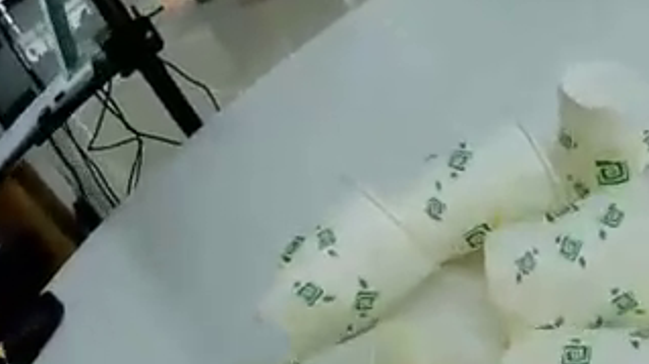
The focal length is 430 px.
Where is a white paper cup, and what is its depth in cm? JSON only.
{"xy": [483, 184], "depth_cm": 20.2}
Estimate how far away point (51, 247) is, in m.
1.301
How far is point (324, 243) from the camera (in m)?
0.205
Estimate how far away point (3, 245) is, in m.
1.051
